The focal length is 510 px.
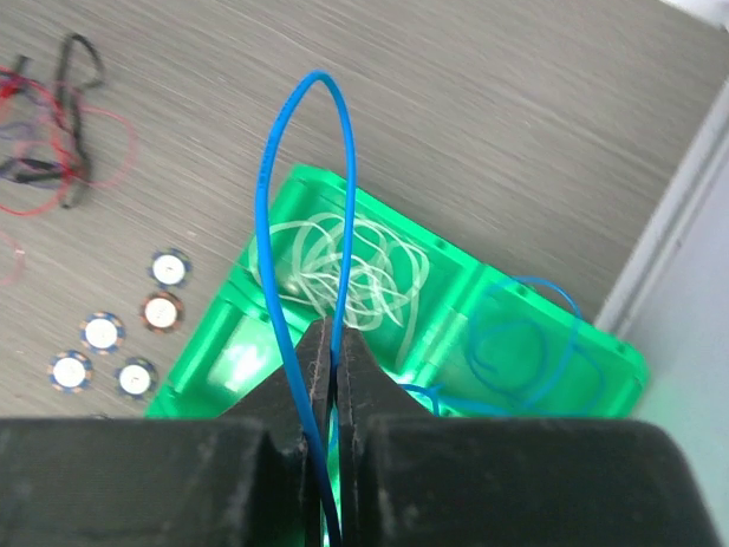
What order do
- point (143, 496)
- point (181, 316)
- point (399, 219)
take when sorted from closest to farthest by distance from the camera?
point (143, 496) → point (399, 219) → point (181, 316)

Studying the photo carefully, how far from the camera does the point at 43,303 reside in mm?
484

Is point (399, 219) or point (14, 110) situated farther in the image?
point (14, 110)

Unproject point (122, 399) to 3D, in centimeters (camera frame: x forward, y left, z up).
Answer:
(47.9, 23.3, -12.2)

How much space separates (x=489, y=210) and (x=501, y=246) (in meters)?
0.035

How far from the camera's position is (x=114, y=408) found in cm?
47.9

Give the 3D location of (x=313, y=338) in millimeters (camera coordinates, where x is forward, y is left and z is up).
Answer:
(129, 13, -16)

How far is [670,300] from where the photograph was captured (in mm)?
468

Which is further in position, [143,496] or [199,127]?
[199,127]

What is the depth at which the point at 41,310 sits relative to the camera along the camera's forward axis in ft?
1.587

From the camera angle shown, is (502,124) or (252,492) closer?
(252,492)

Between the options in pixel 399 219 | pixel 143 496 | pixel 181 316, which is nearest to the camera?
pixel 143 496

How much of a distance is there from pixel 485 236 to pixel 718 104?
0.260 m

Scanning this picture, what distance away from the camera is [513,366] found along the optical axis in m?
0.477

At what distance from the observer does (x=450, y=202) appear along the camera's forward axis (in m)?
0.490

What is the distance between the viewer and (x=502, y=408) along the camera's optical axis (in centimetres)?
47.5

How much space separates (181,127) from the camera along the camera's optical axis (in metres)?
0.493

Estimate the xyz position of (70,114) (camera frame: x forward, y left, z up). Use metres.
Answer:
(0.492, 0.292, 0.158)

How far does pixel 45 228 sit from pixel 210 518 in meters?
0.553

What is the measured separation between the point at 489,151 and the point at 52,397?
19.04 inches

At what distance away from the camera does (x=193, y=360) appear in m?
0.437

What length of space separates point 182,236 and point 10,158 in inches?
7.60

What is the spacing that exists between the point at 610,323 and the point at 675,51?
0.884 ft
